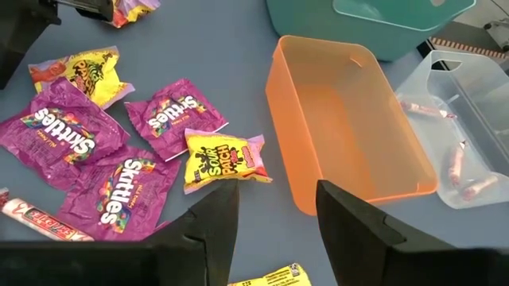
> If x runs from the photo's left edge rightward, is the yellow packet at pixel <87, 67>'s x minus the magenta packet at pixel <179, 110>'s x positive?
no
> In pixel coordinates with the origin at the top-left and y increasing downward, which has the smaller y value: the magenta packet at pixel <179, 110> or the yellow packet at pixel <87, 67>?
the yellow packet
